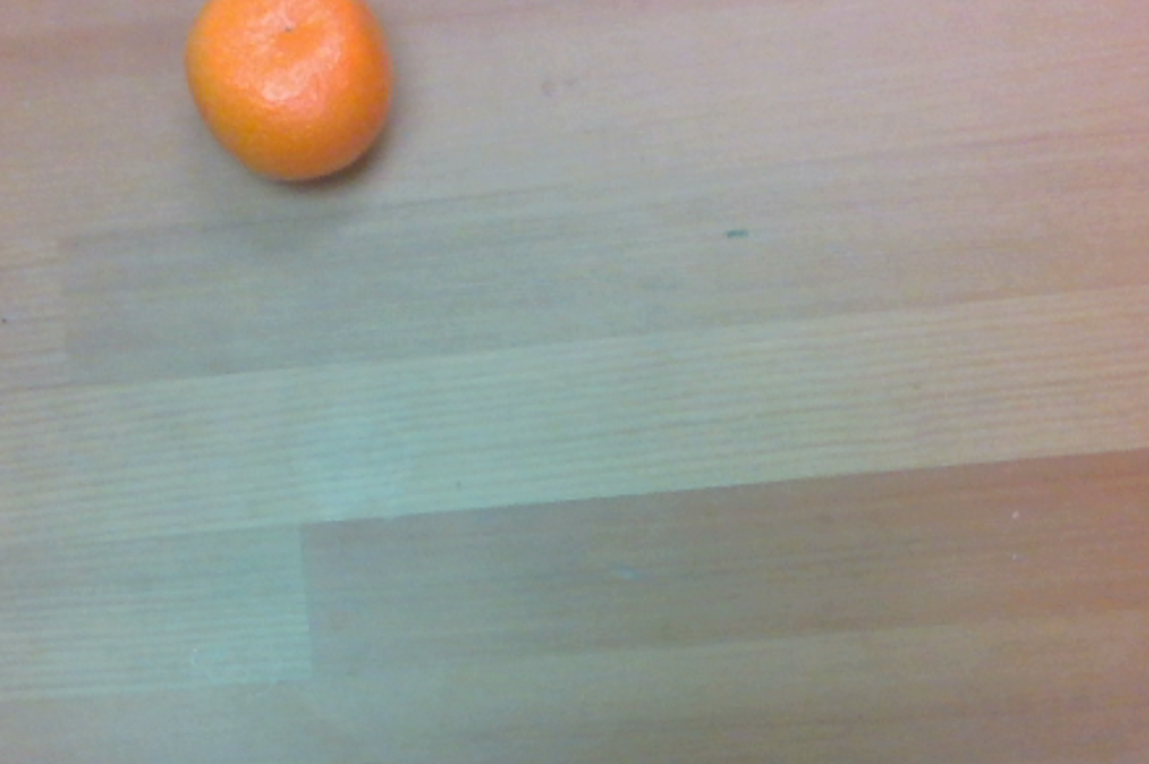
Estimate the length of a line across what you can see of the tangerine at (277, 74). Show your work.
Real size: about 5.3 cm
Edge pixels: (187, 74), (393, 74)
Size in the image = 393 - 187 = 206 px
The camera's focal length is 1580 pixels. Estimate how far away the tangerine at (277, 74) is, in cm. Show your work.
Distance from the camera = focal length * real size / size in the image = 1580 * 5.3 / 206 = 40.7 cm
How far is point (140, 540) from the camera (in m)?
0.433
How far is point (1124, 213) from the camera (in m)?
0.432
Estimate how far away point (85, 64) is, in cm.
43.9
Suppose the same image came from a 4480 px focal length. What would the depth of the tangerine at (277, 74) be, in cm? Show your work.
Distance from the camera = focal length * real size / size in the image = 4480 * 5.3 / 206 = 115.3 cm
